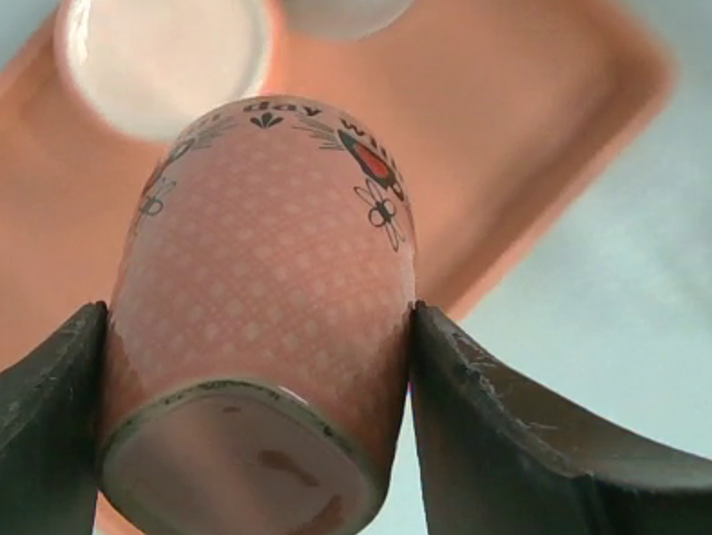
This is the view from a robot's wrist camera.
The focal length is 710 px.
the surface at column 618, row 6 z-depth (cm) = 32.5
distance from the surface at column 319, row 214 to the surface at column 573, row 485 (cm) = 6.5
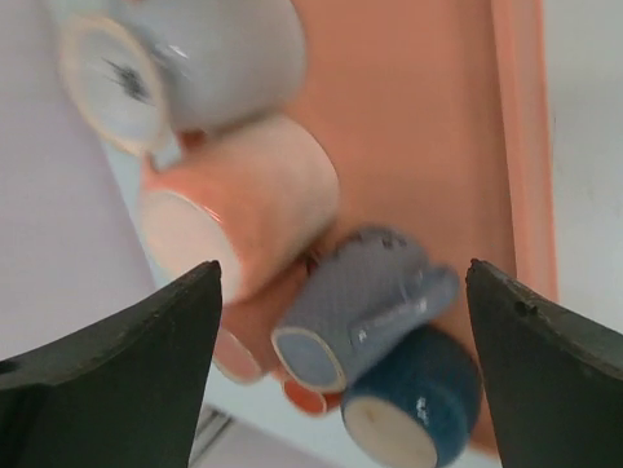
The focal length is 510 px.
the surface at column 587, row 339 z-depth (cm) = 8.4
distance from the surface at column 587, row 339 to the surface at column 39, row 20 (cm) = 46.5
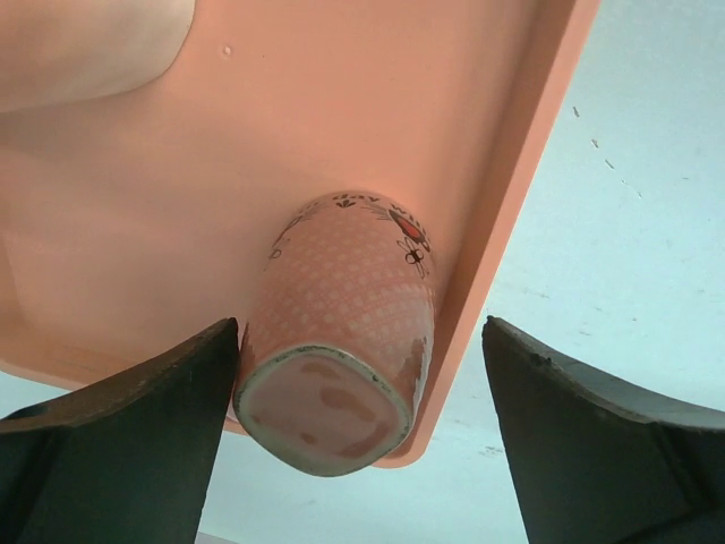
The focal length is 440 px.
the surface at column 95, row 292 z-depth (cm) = 21.5
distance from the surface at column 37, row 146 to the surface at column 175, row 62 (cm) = 7.5
